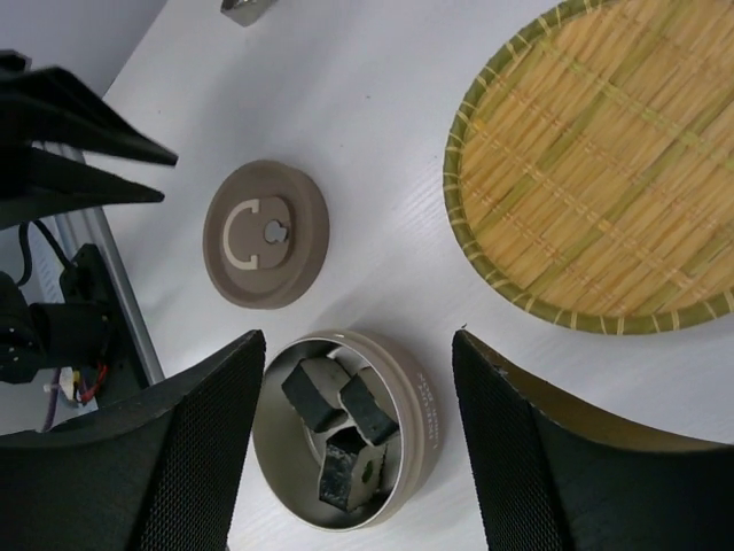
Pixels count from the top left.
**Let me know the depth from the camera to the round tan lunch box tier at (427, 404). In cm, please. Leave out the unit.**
25.4

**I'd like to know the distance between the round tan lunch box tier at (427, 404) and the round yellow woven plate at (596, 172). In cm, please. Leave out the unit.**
15.6

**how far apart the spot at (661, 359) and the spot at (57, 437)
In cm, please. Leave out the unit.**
24.9

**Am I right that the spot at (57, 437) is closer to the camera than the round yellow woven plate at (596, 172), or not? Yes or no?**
Yes.

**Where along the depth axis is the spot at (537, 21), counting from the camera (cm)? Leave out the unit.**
24.4

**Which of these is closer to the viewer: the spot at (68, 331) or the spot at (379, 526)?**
spot at (379, 526)

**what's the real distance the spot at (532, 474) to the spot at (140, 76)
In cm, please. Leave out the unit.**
54.1

